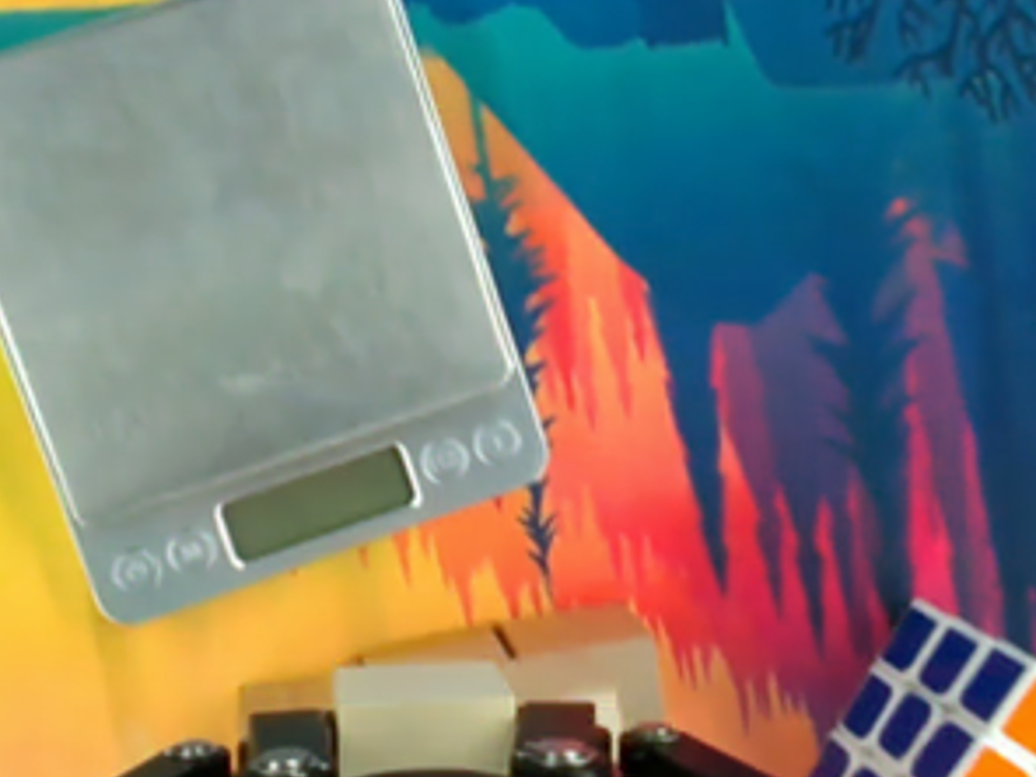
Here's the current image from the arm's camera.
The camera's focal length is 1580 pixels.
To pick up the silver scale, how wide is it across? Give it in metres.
I'd put it at 0.103 m.
